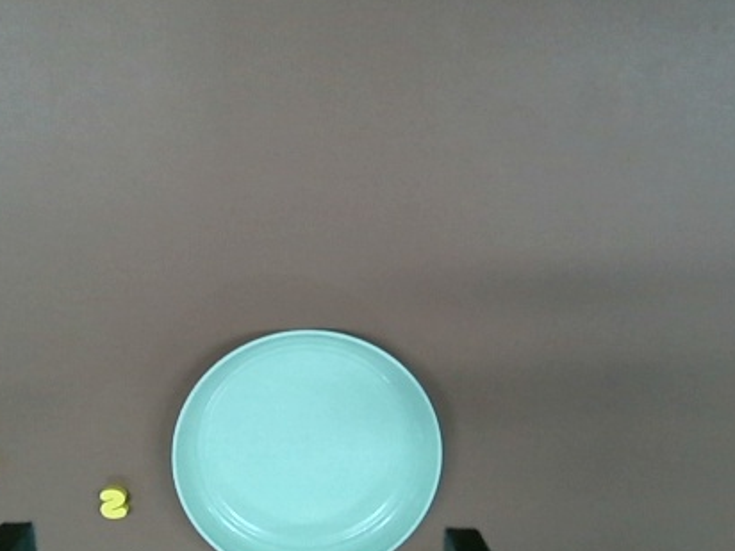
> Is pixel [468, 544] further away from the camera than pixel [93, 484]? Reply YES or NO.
NO
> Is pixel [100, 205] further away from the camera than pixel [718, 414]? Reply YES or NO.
NO
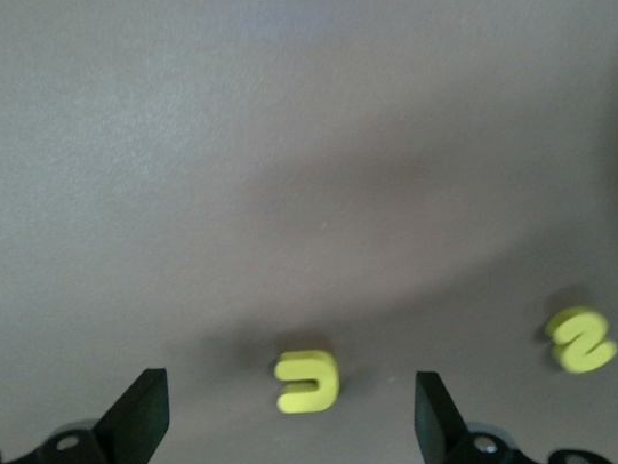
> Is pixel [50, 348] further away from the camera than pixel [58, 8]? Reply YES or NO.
YES
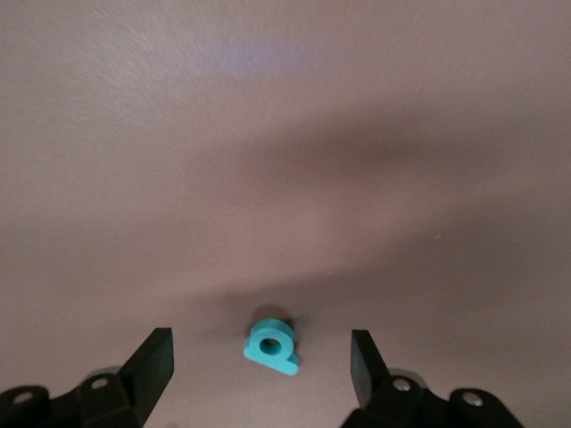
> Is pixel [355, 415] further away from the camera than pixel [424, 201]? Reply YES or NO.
NO
